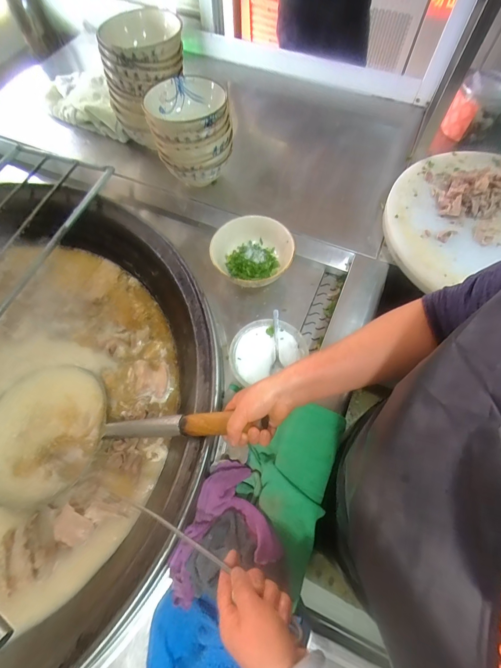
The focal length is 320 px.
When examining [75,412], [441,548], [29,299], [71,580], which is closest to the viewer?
[441,548]

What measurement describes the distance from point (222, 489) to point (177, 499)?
0.220 feet

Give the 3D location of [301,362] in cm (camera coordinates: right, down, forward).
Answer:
(6.6, 3.6, 41.2)

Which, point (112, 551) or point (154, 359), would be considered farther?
point (154, 359)

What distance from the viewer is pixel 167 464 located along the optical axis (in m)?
0.599

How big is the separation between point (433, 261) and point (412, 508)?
0.481m

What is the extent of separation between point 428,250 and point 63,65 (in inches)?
46.87

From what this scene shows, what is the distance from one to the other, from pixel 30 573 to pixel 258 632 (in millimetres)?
399

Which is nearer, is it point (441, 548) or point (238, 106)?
point (441, 548)

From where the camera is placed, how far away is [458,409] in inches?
8.61

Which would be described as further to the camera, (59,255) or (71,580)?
(59,255)

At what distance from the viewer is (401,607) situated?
0.678ft

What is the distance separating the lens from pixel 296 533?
0.473 meters

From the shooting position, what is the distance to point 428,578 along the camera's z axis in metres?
0.198

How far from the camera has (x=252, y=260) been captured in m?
0.663

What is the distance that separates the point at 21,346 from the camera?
2.119 feet

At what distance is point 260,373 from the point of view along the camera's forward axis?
1.907 feet

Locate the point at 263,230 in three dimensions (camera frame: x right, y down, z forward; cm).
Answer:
(2.6, -21.7, 67.4)

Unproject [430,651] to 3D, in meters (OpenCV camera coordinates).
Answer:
(0.103, 0.181, 0.184)

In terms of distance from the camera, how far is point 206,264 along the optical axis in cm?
70.1

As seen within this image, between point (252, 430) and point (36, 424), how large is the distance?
1.405 feet

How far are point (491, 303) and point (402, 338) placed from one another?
14.6 cm

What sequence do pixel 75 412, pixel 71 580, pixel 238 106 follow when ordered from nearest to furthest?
pixel 71 580 < pixel 75 412 < pixel 238 106
